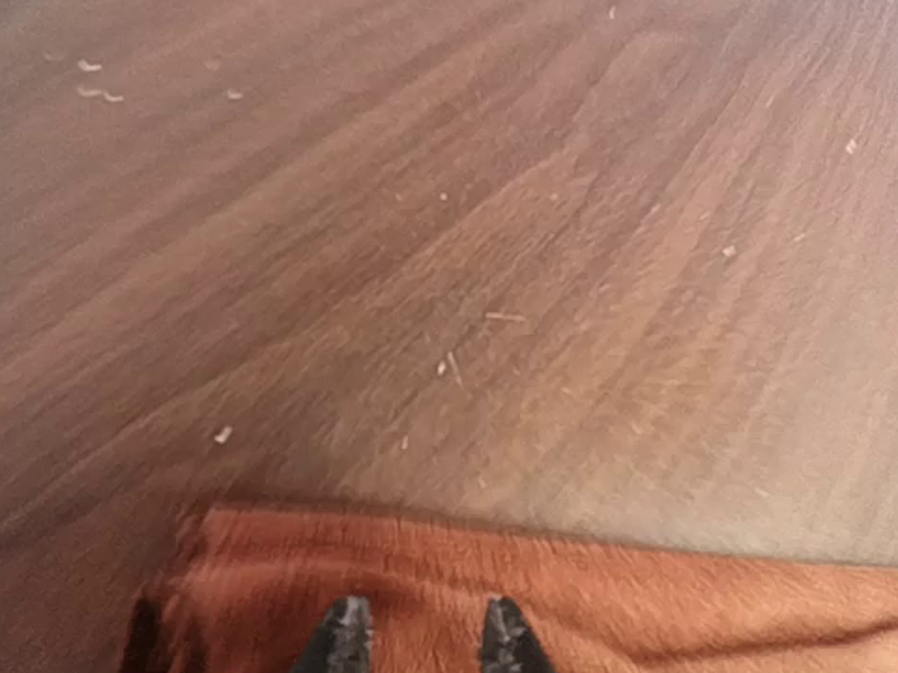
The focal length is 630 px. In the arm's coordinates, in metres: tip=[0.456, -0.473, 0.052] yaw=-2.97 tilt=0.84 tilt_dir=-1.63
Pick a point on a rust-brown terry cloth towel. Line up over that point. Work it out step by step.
Rust-brown terry cloth towel: at (659, 642)
Where the gripper would land: (387, 609)
Offset right in the picture ≈ 0.068 m
Offset up in the picture ≈ -0.014 m
Picture right, in the arm's axes = (cos(yaw), sin(yaw)) = (cos(-2.97), sin(-2.97)) = (-0.985, -0.171)
Picture up, in the arm's axes = (-sin(yaw), cos(yaw)) = (0.171, -0.985)
Move = offset right × picture right + offset up × picture up = 0.068 × (-0.985, -0.171) + (-0.014) × (0.171, -0.985) = (-0.069, 0.002) m
New position = tip + move = (0.456, -0.473) + (-0.069, 0.002) = (0.387, -0.471) m
Distance to move = √((-0.069)² + 0.002²) = 0.069 m
Lined up before moving (within 0.02 m)? 0.069 ≥ 0.02, so no
